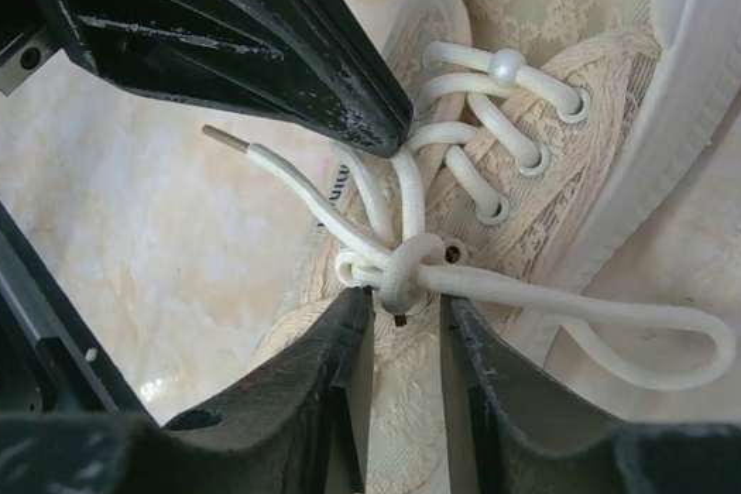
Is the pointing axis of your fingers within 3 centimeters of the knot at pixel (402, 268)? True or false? True
